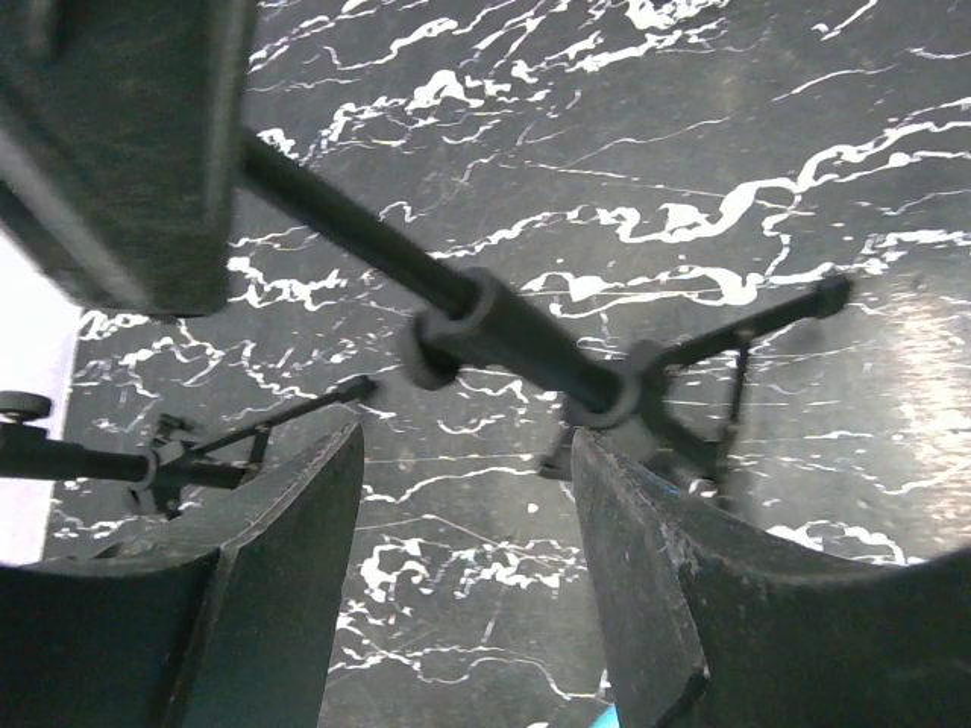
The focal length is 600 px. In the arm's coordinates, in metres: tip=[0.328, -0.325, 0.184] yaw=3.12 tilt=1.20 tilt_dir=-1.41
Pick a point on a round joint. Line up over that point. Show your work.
Round joint: pixel (433, 370)
Going straight down, the gripper lands at: (612, 493)
Offset right in the picture ≈ -0.008 m
Offset up in the picture ≈ 0.019 m
Picture right, in the arm's axes = (cos(yaw), sin(yaw)) = (cos(3.12), sin(3.12)) = (-1.000, 0.022)
Picture up, in the arm's axes = (-sin(yaw), cos(yaw)) = (-0.022, -1.000)
Move = offset right × picture right + offset up × picture up = -0.008 × (-1.000, 0.022) + 0.019 × (-0.022, -1.000) = (0.008, -0.019) m
Goal = tip + move = (0.328, -0.325) + (0.008, -0.019) = (0.336, -0.344) m
Length of the move = √(0.008² + (-0.019)²) = 0.021 m
Lined up already (within 0.02 m)? 0.021 ≥ 0.02, so no
